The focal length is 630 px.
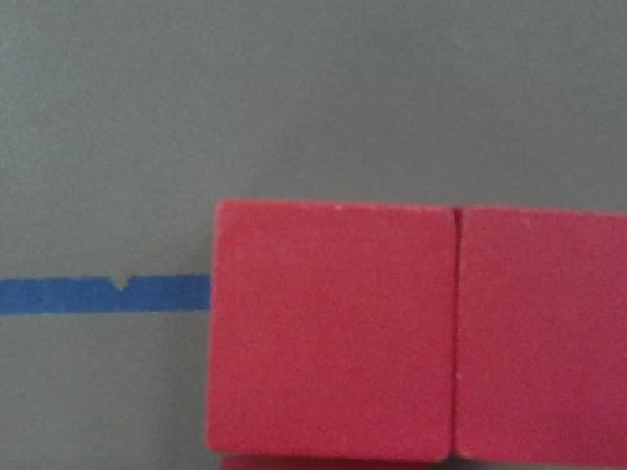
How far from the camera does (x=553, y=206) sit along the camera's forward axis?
18.2cm

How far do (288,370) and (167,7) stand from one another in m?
0.110

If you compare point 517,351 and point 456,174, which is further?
point 456,174

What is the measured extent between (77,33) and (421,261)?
0.118m

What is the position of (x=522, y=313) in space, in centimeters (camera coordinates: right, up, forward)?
(4.2, -1.6, 13.1)

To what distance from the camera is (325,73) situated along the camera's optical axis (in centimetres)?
17.9

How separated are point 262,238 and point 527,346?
2.29 inches

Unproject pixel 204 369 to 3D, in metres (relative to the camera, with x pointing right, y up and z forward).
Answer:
(-0.031, -0.038, 0.178)

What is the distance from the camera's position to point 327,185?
0.179m

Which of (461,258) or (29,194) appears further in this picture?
(29,194)

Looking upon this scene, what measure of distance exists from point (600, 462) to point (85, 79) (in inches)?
6.23

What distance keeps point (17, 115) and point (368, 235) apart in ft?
0.362

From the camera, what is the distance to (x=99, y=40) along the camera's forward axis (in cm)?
17.6

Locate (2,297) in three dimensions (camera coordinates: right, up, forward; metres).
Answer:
(-0.088, -0.018, 0.176)

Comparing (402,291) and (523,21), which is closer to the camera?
(402,291)

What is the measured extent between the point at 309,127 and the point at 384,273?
0.063 m

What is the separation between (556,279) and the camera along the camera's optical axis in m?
0.132

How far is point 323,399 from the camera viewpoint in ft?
0.430

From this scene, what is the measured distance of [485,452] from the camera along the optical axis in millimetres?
131

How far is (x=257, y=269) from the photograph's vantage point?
0.432ft

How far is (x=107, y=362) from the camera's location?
17.7 centimetres
